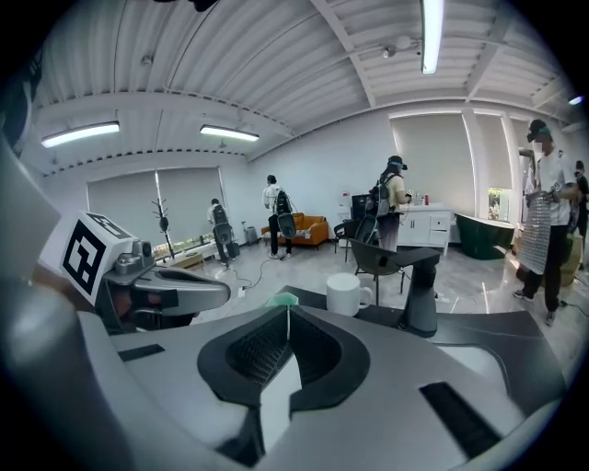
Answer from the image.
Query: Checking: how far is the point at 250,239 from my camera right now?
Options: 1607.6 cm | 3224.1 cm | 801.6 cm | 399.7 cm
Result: 399.7 cm
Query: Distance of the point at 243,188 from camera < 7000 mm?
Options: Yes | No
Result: Yes
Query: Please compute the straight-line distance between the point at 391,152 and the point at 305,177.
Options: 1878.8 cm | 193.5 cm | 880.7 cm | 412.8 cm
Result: 193.5 cm
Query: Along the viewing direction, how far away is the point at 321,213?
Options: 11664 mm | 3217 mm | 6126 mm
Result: 3217 mm
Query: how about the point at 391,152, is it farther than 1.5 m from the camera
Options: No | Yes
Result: Yes
